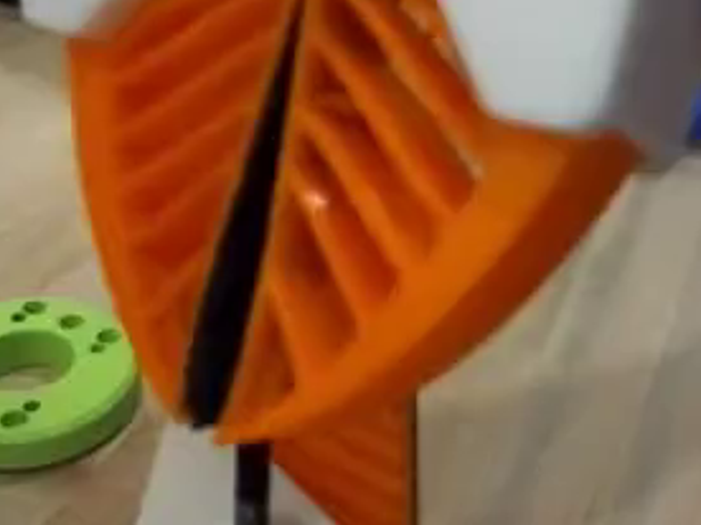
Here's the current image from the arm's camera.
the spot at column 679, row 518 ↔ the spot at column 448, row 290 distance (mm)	293
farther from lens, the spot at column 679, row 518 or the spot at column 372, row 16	spot at column 679, row 518
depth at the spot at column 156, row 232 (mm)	147
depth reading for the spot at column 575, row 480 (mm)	377
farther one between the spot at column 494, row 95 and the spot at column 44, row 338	spot at column 44, row 338
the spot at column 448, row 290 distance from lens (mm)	117
